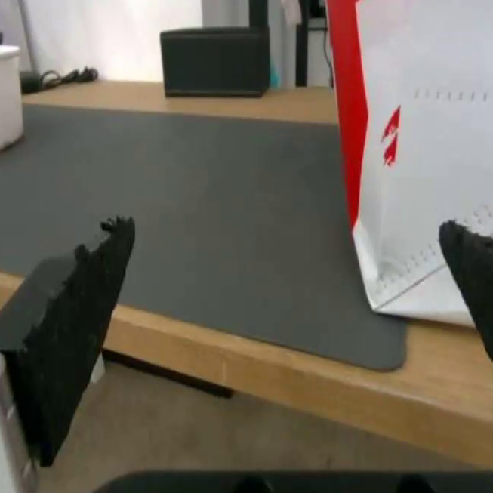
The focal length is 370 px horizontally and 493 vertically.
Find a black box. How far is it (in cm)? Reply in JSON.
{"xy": [209, 62], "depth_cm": 72.8}
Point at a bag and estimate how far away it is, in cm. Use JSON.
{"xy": [476, 67], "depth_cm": 18.0}
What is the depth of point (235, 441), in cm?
111.1
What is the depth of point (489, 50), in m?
0.176
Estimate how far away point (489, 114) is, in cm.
18.4
